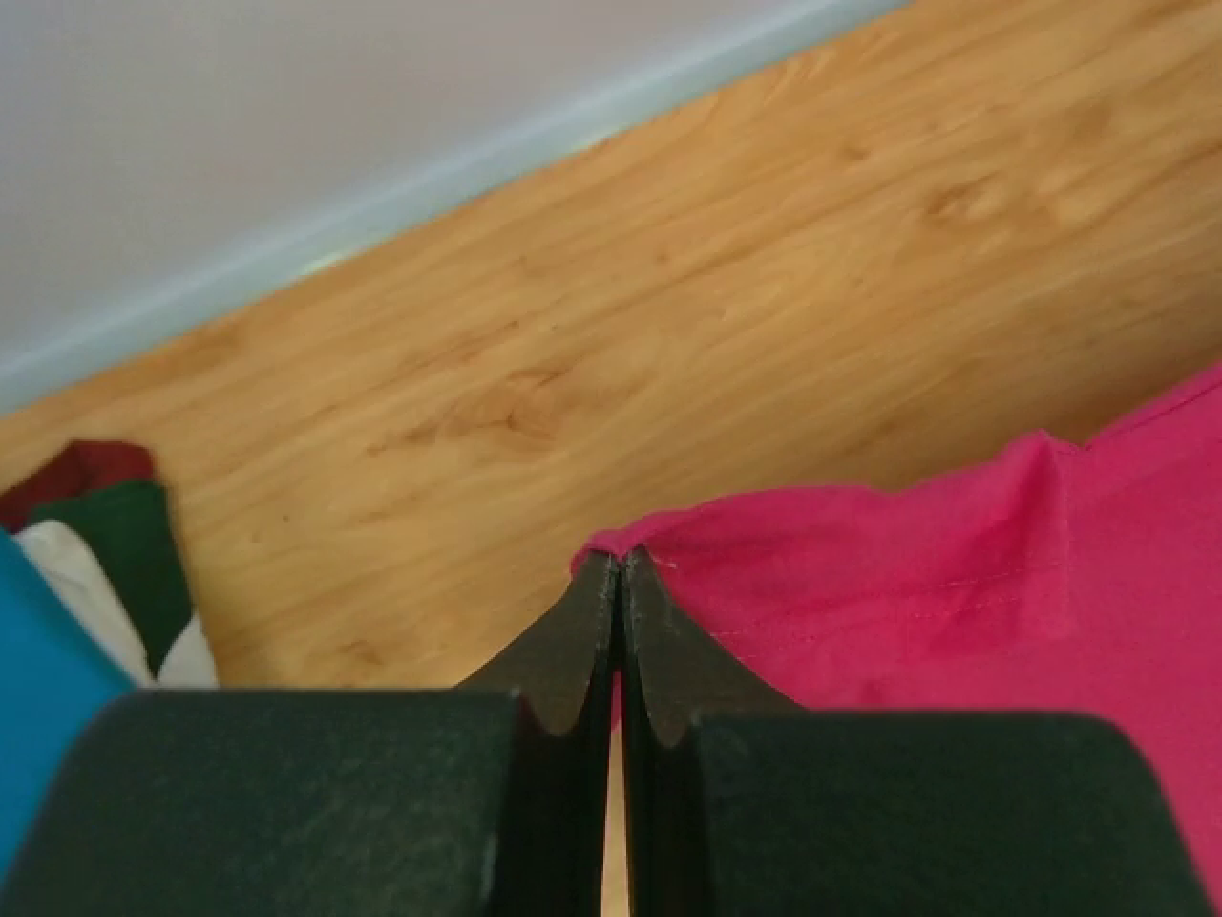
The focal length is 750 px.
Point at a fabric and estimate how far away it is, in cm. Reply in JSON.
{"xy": [58, 553], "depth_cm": 36.2}
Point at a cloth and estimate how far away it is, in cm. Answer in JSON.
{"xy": [86, 467], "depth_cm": 43.7}
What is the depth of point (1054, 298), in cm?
46.1
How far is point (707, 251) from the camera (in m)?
0.478
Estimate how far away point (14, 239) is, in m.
0.397
